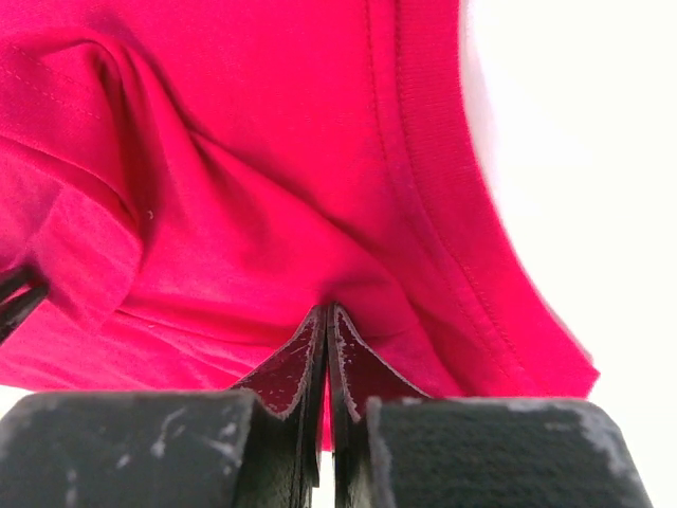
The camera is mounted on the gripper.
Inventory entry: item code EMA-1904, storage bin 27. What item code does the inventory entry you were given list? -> EMA-1904
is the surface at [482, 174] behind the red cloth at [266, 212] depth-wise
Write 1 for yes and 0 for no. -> 0
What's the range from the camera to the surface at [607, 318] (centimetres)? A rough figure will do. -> 12 cm
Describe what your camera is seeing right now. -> Dark gripper fingers are at a crumpled red cloth with stitched edging, which lies on a bright white surface.
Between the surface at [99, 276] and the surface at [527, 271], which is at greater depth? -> The surface at [99, 276]
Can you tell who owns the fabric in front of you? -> No, the photo can't show that
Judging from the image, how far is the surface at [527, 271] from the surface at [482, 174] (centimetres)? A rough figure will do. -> 3 cm
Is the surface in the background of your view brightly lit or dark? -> Brightly lit, nearly washed out
